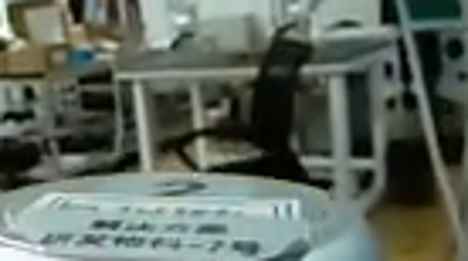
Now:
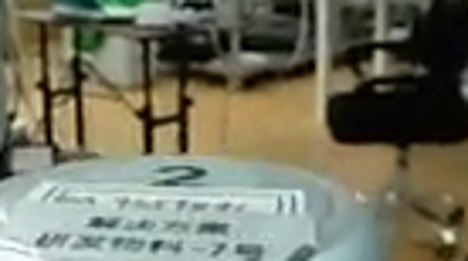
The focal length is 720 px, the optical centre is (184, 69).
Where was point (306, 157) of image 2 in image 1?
hidden
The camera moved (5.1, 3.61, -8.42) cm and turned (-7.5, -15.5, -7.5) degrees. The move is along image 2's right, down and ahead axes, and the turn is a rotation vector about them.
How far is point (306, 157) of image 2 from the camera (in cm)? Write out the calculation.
In image 1: hidden, so can't triangulate
Depth by eye: about 313.7 cm
